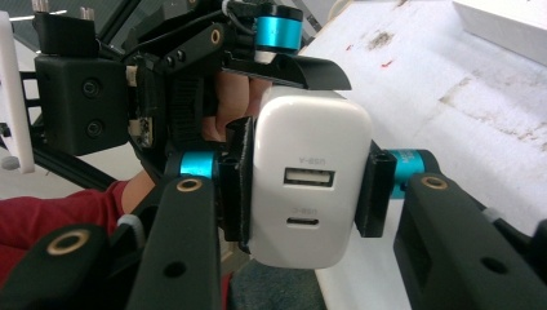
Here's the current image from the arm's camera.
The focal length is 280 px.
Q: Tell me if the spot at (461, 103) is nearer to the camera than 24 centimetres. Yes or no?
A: yes
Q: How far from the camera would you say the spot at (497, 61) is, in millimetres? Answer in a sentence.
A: The spot at (497, 61) appears at a camera distance of 186 millimetres.
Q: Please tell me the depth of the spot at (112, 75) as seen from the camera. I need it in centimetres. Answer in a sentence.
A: The depth of the spot at (112, 75) is 14.3 centimetres.
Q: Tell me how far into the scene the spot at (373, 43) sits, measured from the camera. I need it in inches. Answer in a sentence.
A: Relative to the camera, the spot at (373, 43) sits at a depth of 12.8 inches.
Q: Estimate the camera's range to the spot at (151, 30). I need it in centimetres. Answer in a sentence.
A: The z-distance from the camera to the spot at (151, 30) is 13.1 centimetres.
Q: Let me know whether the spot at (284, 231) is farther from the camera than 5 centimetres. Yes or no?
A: yes
